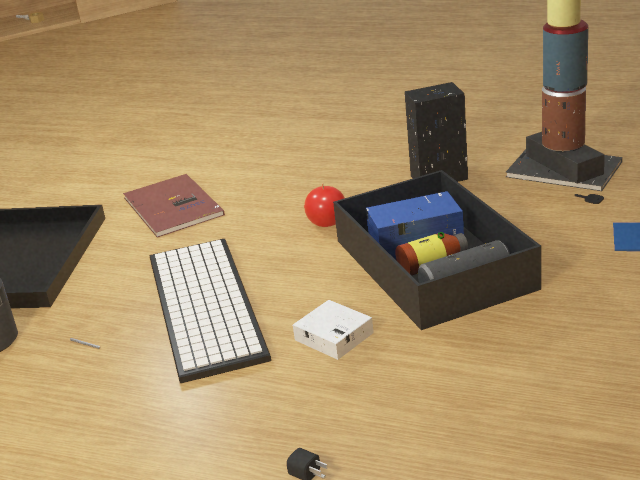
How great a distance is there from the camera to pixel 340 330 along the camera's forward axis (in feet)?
4.668

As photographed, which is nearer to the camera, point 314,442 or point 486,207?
point 314,442

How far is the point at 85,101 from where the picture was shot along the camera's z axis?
240.4cm

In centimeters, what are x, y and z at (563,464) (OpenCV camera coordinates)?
(28.3, 26.1, 118.7)

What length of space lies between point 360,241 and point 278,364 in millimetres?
270

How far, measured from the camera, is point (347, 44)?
255.1 centimetres

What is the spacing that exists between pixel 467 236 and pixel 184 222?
497mm

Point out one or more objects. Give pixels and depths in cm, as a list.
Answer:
- book [173,205]: 185.6 cm
- box [437,131]: 177.9 cm

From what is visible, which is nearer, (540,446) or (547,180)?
(540,446)

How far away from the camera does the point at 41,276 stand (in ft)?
5.572

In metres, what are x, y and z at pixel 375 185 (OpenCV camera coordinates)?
(0.101, -0.099, 1.860)

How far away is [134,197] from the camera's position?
1.903 metres

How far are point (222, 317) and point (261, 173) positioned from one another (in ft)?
1.670

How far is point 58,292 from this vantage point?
1646 mm

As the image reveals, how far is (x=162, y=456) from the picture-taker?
1276mm

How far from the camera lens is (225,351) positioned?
4.693 ft

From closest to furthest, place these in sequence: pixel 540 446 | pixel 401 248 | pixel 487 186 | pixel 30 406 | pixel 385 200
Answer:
pixel 540 446
pixel 30 406
pixel 401 248
pixel 385 200
pixel 487 186

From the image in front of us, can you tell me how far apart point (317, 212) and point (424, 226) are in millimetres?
204
